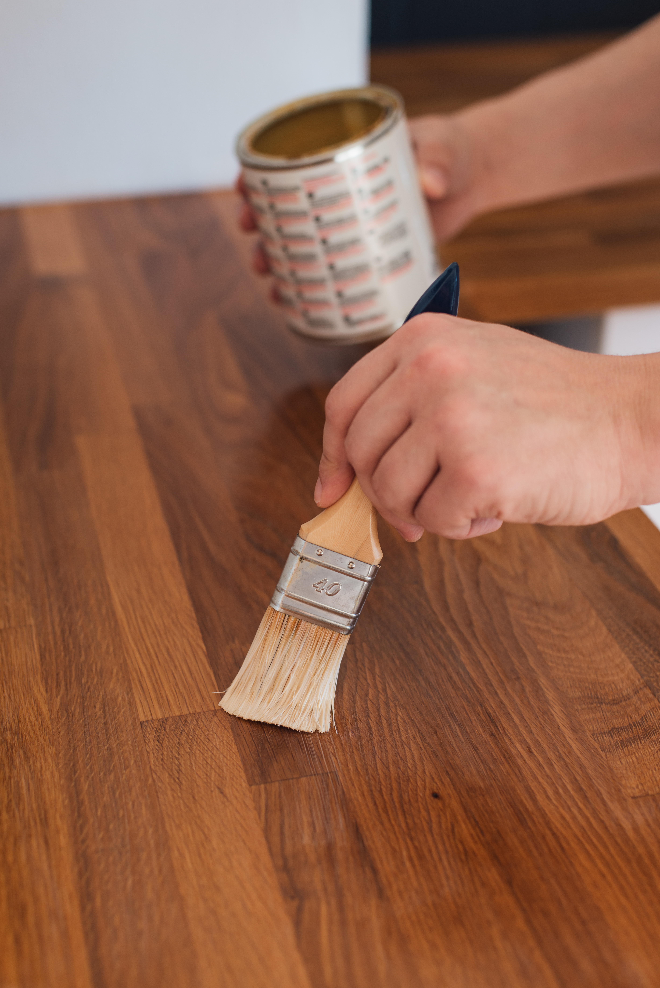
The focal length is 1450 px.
Given the open paint can @ (339, 212) and point (549, 439), return the one farther from the camera.
[A] point (549, 439) [B] the open paint can @ (339, 212)
-> B
Please report the distance between the lens and the metal can rim @ (333, 153).
[A] 30 in [B] 15 in
-> A
Could you estimate how far point (442, 135) is from the camera?
[A] 9 in [B] 37 in [C] 18 in [D] 76 in
-> B
How far is point (72, 328) from me, looking through this camera?
[A] 37 in [B] 19 in
-> A
How much distance separates the camera from point (167, 609)?
[A] 256 in [B] 28 in [C] 123 in [D] 59 in
-> B
